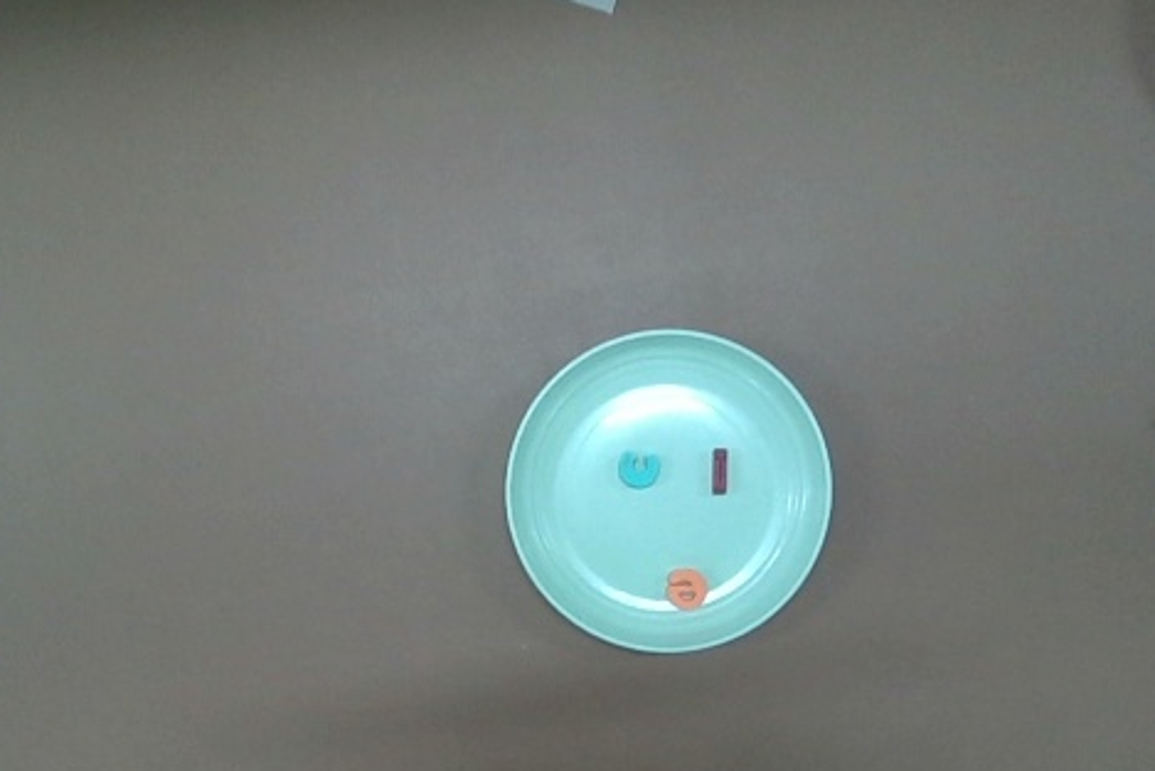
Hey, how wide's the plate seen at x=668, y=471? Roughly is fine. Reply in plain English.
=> About 197 mm.
